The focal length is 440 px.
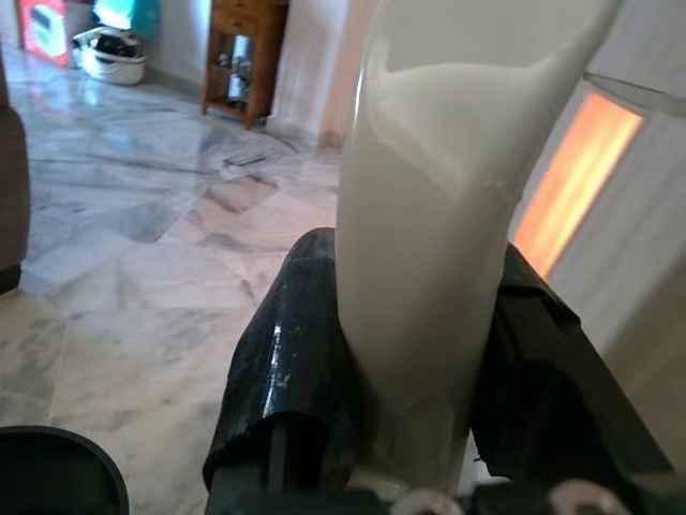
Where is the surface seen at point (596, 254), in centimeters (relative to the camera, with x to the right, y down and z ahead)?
(47.3, 0.9, 81.3)

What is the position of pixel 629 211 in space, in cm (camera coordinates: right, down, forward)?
(50.5, -6.8, 76.8)

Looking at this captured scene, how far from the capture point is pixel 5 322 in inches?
38.51

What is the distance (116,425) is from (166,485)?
0.161 metres

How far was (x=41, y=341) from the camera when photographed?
3.143ft

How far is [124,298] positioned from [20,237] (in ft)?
0.882

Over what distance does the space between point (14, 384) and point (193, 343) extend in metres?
0.351

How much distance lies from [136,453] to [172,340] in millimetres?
287

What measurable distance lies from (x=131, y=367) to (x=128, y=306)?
0.677 feet

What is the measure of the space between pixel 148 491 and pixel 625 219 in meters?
0.979

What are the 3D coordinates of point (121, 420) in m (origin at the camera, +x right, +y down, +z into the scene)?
(-0.443, 0.337, 0.860)

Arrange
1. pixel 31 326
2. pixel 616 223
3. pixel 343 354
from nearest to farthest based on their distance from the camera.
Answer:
pixel 343 354 → pixel 616 223 → pixel 31 326

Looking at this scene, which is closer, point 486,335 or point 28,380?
point 486,335

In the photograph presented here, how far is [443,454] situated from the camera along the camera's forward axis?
0.230 feet

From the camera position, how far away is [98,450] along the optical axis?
0.522 metres

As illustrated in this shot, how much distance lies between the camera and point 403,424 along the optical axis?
6.6 cm

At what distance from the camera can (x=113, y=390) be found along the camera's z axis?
90.4 cm

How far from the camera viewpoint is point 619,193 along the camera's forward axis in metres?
0.843

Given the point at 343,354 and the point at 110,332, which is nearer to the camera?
the point at 343,354

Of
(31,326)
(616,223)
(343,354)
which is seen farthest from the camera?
(31,326)

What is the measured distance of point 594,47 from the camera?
7.1cm

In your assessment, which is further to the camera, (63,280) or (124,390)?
(63,280)

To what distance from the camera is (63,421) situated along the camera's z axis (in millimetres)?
832
